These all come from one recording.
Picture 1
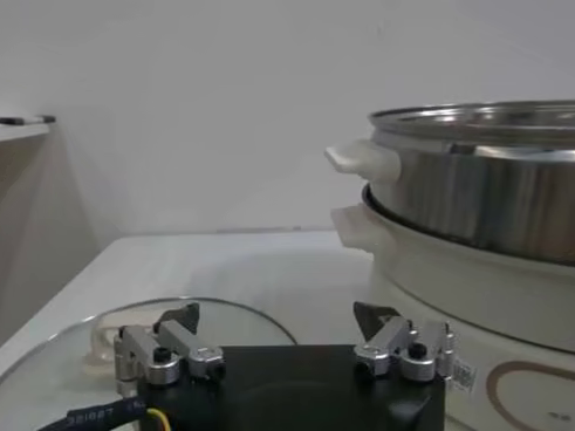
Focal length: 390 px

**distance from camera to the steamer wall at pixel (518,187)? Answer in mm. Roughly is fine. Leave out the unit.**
218

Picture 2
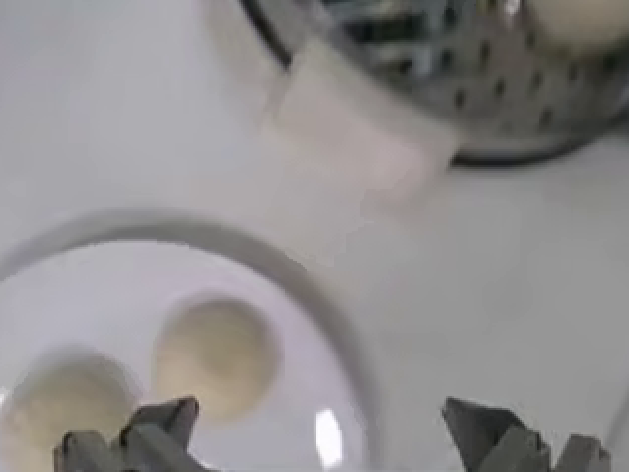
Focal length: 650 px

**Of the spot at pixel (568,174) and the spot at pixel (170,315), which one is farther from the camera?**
spot at pixel (568,174)

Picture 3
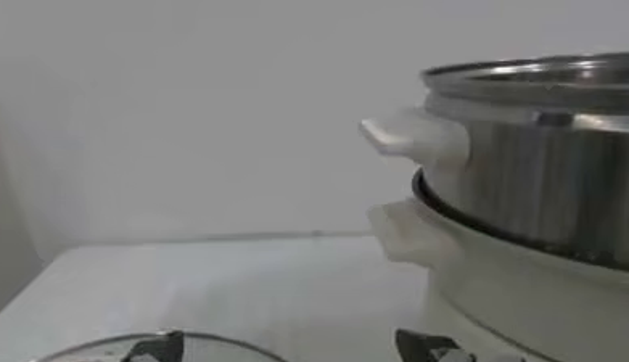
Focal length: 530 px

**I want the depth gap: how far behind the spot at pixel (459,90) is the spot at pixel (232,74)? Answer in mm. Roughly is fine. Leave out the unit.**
350

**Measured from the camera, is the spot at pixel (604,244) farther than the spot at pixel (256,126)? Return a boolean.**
False

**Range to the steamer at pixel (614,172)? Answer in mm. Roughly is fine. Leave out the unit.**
218

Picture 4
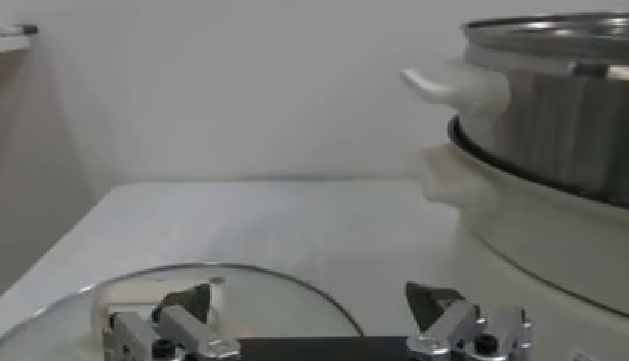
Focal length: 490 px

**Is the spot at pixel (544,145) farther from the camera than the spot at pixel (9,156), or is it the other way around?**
spot at pixel (9,156)

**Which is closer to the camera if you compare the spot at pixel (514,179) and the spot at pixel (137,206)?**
spot at pixel (514,179)

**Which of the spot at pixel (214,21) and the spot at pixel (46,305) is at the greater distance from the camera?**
spot at pixel (214,21)

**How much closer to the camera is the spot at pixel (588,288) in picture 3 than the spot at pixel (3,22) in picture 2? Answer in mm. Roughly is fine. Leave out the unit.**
198

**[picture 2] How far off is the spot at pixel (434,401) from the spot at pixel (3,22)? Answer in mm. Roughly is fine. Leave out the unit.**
398

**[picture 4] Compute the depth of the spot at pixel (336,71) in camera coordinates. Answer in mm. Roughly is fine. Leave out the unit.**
630

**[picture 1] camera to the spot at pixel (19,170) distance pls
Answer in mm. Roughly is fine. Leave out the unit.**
650

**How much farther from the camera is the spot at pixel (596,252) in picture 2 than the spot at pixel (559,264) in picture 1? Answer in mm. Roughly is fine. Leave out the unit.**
296

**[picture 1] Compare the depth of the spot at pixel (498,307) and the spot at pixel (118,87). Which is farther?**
spot at pixel (118,87)

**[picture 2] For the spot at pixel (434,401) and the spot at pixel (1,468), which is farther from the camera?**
spot at pixel (434,401)

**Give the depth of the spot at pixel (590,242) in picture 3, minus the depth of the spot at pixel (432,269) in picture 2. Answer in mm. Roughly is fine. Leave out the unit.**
-252

